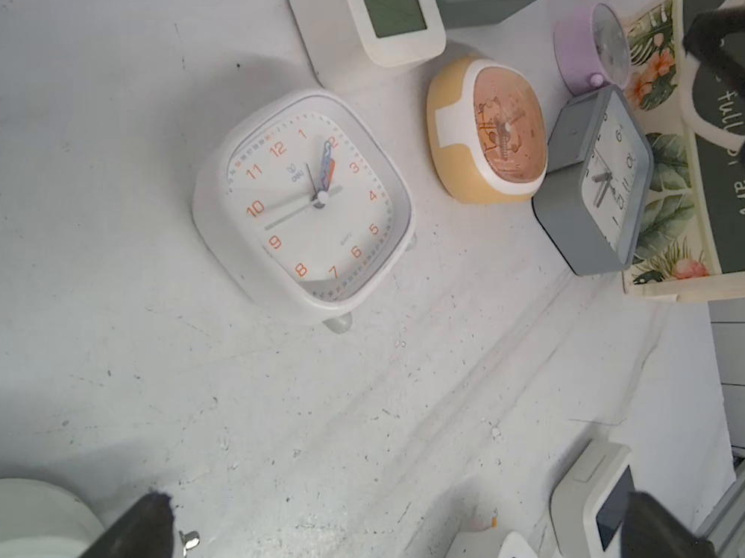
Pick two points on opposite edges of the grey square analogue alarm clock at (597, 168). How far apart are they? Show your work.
Physical span ≈ 16.0 cm
Opposite edges: (572, 270), (617, 88)
Span in the image = √((617 - 572)² + (270 - 88)²) = 187 px
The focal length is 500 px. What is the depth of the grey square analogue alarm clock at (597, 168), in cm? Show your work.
Distance from the camera = focal length · physical span / span in the image = 500 · 16.0 / 187 = 42.8 cm
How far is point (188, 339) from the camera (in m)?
0.224
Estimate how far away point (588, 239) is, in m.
0.406
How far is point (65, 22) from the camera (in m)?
0.207
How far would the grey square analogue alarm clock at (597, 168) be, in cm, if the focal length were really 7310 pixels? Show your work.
Distance from the camera = focal length · physical span / span in the image = 7310 · 16.0 / 187 = 625.5 cm
